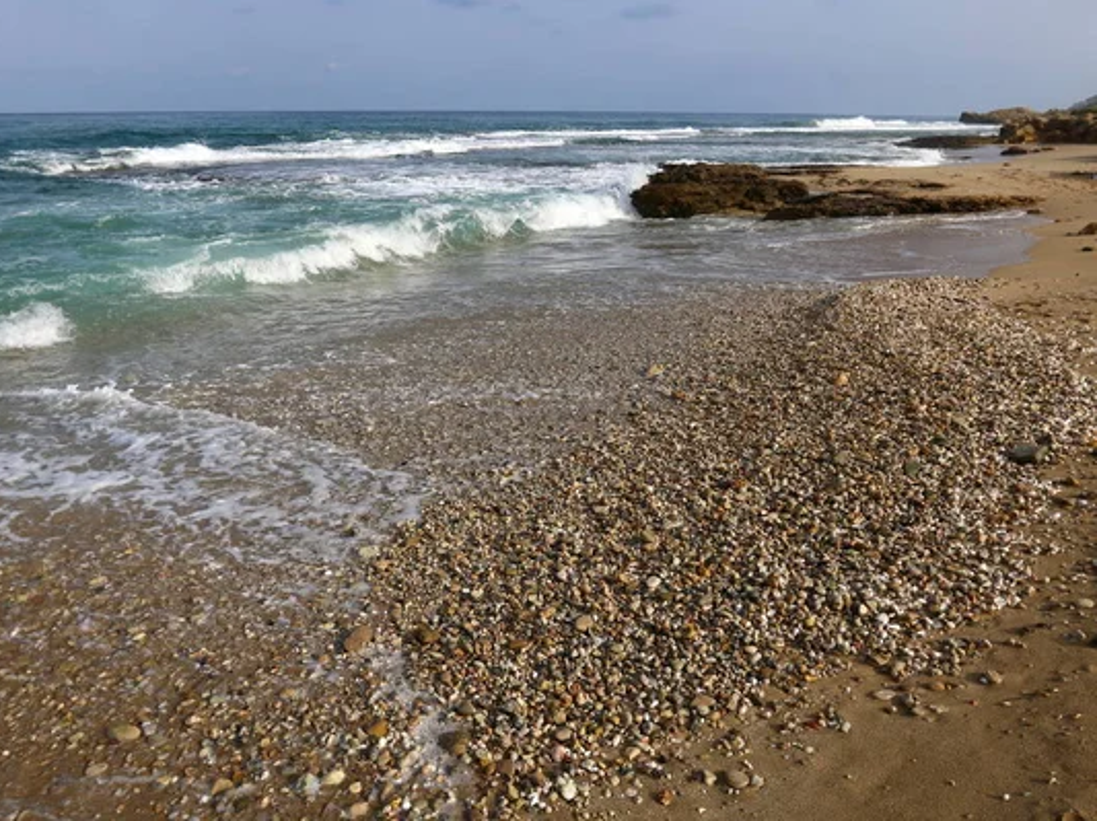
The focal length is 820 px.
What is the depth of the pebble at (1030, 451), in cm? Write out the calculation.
Endpoints: (1006, 453), (1049, 453)
Physical size ≈ 28.2 cm
Size in pixels = 1049 − 1006 = 43 px
Depth = focal length × physical size ÷ size in pixels = 820 × 28.2 ÷ 43 = 537.8 cm
